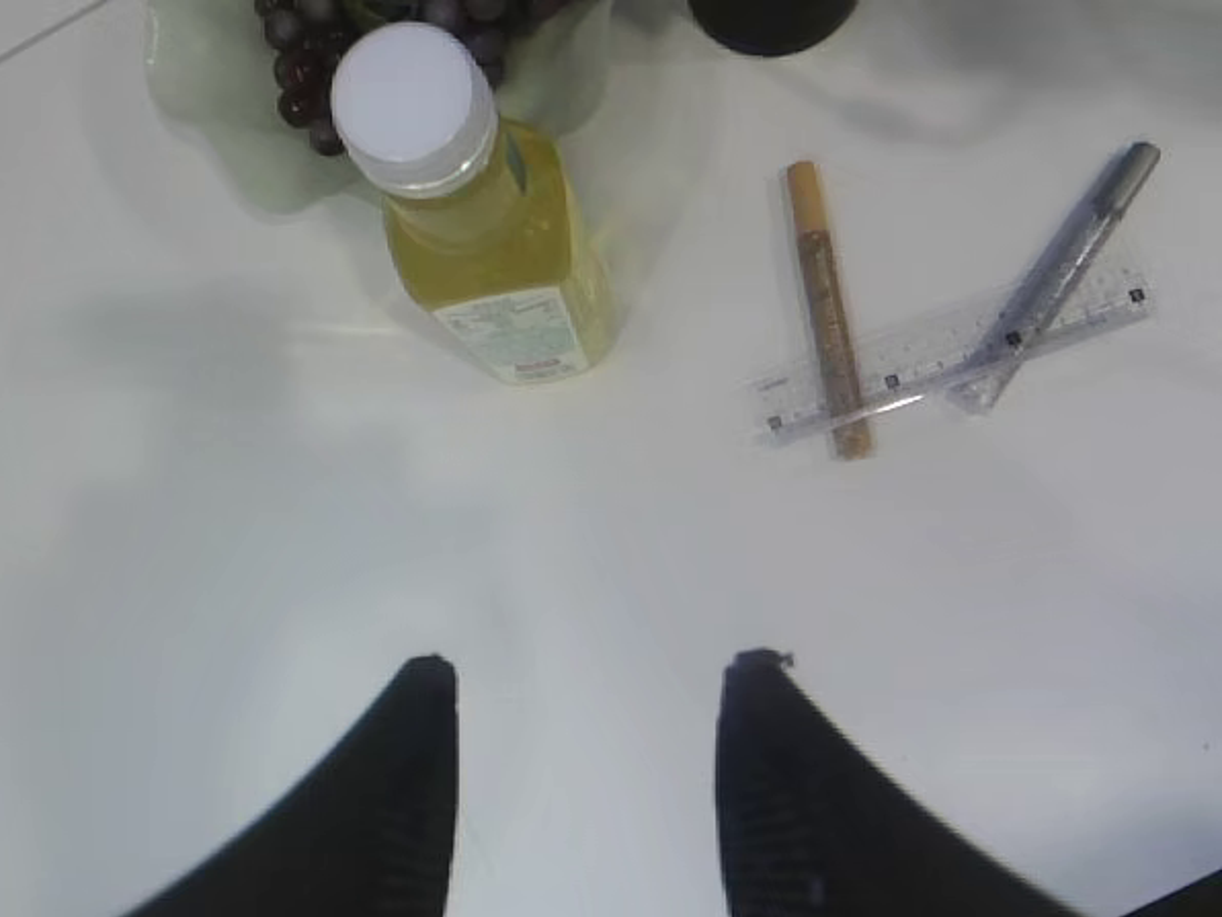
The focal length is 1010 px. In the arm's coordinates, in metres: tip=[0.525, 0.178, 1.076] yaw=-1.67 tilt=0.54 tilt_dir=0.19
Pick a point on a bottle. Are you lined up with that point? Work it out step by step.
Bottle: at (491, 251)
Going straight down, the gripper lands at: (695, 643)
Gap right in the picture ~ -0.054 m
Gap up in the picture ~ 0.122 m
Picture right, in the arm's axes = (cos(yaw), sin(yaw)) = (cos(-1.67), sin(-1.67)) = (-0.099, -0.995)
Picture up, in the arm's axes = (-sin(yaw), cos(yaw)) = (0.995, -0.099)
Move = gap right * picture right + gap up * picture up = -0.054 * (-0.099, -0.995) + 0.122 * (0.995, -0.099) = (0.127, 0.042) m
Target = tip + move = (0.525, 0.178) + (0.127, 0.042) = (0.652, 0.220) m
Length of the move = sqrt(0.127**2 + 0.042**2) = 0.134 m
Lined up (within 0.02 m)? 0.134 >= 0.02, so no
